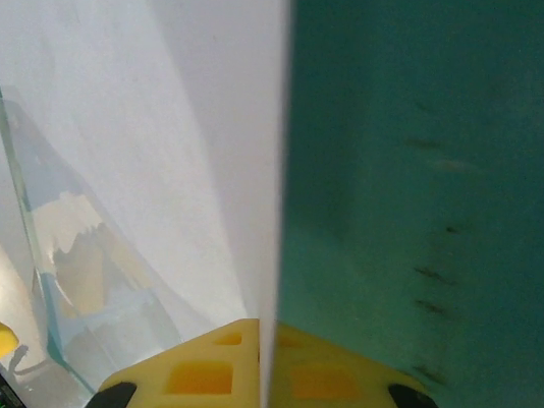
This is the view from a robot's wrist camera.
Q: Work out whether the spot at 32,348 or the spot at 175,100 is the more distant one.
a) the spot at 32,348
b) the spot at 175,100
A: a
Q: Measure how much further back the spot at 42,377 is relative to the spot at 112,181.
a) 11.7 cm
b) 7.2 cm
c) 18.8 cm
d) 30.3 cm
A: c
Q: Give me the range from the camera to the spot at 312,317.
a) 9.4 cm
b) 6.2 cm
A: a
Q: Guess how far the spot at 147,343 is from the lens.
a) 16.1 cm
b) 51.3 cm
c) 28.7 cm
d) 9.0 cm
A: a
Q: Depth to the spot at 55,72, please.
a) 24.6 cm
b) 13.4 cm
A: b
